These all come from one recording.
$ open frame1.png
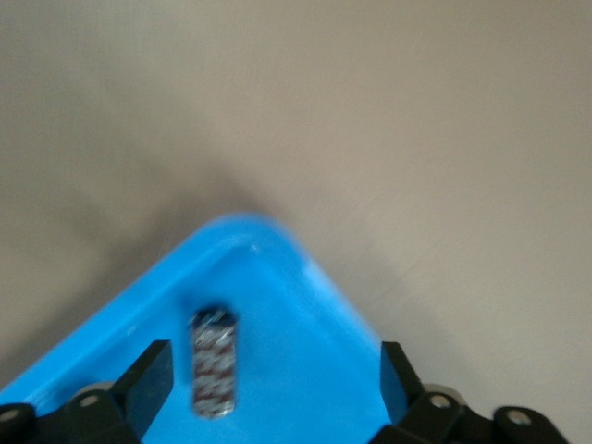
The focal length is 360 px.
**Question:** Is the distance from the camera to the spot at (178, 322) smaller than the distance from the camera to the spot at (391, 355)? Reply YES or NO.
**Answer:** NO

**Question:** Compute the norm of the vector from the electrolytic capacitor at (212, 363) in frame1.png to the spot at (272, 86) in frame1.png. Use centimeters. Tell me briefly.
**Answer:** approx 17.0 cm

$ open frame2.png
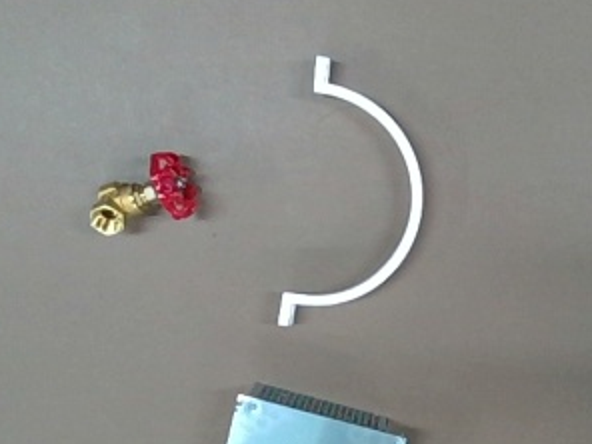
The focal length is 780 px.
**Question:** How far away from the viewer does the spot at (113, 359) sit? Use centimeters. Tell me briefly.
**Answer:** 62.3 cm.

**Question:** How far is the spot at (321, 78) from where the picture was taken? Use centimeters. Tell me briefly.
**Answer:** 56.7 cm.

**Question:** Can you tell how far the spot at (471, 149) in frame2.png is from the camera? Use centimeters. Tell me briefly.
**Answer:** Its depth is about 57.4 cm.

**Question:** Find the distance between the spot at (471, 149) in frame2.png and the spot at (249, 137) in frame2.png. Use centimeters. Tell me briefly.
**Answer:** That's roughly 16.6 cm.

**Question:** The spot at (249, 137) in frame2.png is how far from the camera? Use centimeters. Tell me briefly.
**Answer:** It's about 59.5 cm away.

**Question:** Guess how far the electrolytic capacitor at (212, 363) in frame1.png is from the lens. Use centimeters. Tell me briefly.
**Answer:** I'd say 21.9 cm.

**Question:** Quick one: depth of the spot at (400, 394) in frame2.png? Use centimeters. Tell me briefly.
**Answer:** Roughly 59.5 cm from the viewpoint.

